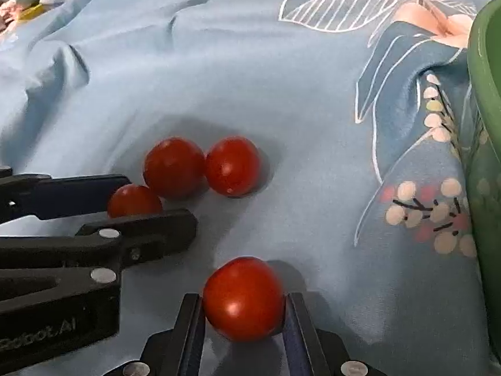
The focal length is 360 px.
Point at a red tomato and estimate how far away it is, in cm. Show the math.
Position in the image: (243, 296)
Edge pixels: (239, 258), (248, 340)
Size in pixels = √((248 − 239)² + (340 − 258)²) = 82 px
Real size ≈ 2.7 cm
Depth = focal length × real size / size in pixels = 360 × 2.7 / 82 = 11.9 cm
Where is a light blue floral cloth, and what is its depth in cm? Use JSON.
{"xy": [285, 21], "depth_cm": 21.9}
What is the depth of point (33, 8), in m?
0.554
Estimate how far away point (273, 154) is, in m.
0.177
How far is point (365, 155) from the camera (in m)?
0.162
